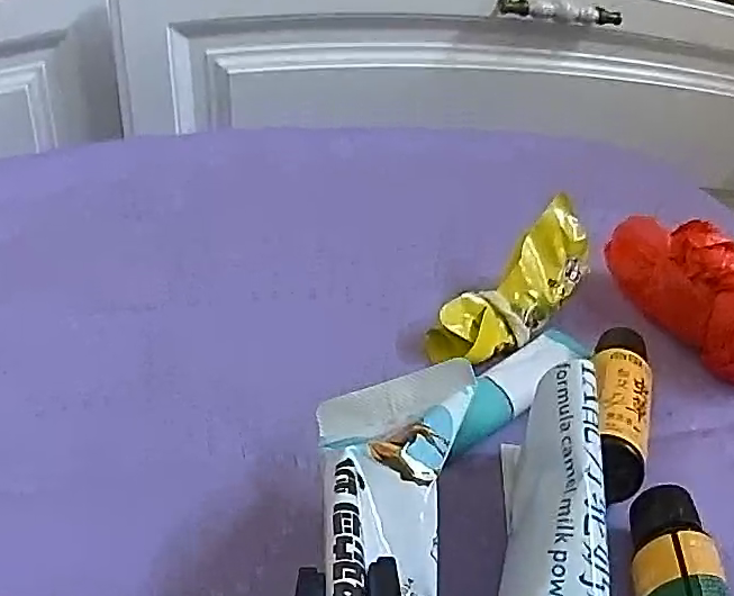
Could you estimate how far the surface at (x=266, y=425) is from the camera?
Looks like 20.6 cm.

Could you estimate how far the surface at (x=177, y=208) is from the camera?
Looks like 33.7 cm.

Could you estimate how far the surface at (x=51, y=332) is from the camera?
Looks like 24.7 cm.

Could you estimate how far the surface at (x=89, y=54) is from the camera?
Looks like 57.6 cm.

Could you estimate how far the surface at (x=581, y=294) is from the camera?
Looks like 27.9 cm.

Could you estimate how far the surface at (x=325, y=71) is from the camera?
Looks like 58.9 cm.

